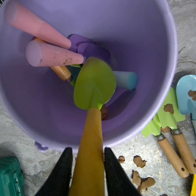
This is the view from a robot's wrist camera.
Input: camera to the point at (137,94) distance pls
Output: 14.4 cm
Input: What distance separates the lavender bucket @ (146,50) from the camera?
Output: 14.6 cm
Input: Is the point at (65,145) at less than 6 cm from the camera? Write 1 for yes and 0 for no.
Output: 0
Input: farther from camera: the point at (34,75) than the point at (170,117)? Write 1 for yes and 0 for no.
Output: 0
